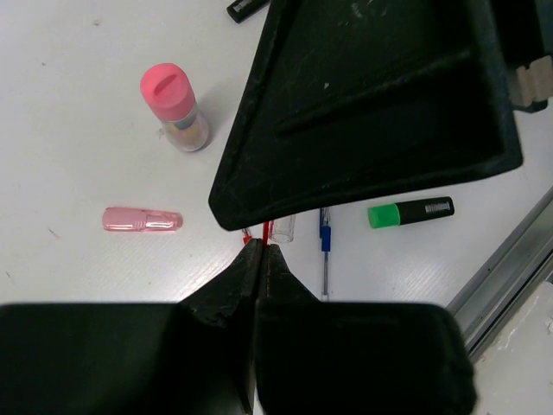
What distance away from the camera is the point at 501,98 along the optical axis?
64mm

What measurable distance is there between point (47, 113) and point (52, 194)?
3.90 inches

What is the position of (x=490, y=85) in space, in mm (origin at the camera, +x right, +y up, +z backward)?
(40, 24, -63)

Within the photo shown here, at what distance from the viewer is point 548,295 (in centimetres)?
40.6

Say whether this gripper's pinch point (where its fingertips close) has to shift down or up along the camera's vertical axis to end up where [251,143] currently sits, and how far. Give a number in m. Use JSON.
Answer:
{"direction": "up", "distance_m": 0.037}

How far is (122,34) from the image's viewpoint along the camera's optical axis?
1.386 ft

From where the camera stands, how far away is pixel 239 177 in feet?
0.342

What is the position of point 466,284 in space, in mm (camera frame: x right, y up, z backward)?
(230, -89, -408)

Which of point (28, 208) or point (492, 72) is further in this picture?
point (28, 208)

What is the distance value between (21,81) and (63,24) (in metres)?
0.089

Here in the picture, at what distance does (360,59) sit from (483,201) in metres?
0.420

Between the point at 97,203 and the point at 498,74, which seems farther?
the point at 97,203

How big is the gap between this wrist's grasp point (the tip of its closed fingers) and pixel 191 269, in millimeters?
260

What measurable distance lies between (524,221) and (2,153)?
2.100ft

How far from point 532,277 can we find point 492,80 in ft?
1.533

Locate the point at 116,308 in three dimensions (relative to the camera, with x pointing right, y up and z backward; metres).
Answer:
(-0.016, -0.010, -0.034)

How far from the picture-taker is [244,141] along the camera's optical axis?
0.104 metres

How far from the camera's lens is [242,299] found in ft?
0.270

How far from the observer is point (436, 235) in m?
0.413

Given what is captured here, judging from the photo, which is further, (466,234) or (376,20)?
(466,234)

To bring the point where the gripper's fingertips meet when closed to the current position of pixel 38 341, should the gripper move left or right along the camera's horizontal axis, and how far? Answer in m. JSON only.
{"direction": "left", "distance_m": 0.016}

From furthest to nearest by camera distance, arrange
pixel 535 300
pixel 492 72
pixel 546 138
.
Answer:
pixel 546 138 → pixel 535 300 → pixel 492 72

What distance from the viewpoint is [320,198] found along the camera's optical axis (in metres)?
0.093

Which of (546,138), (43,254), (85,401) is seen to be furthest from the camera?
(546,138)

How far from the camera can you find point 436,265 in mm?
408

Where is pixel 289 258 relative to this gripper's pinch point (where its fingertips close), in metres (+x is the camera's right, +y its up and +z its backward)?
(0.020, -0.040, -0.248)

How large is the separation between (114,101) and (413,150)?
0.418 metres
